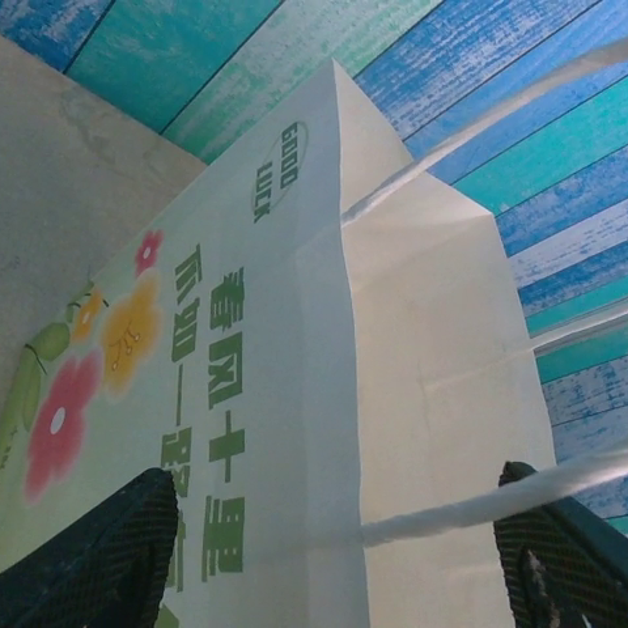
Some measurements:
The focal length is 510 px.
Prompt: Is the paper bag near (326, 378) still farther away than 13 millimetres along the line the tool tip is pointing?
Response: yes

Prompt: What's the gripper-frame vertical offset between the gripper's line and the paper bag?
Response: up 7 millimetres

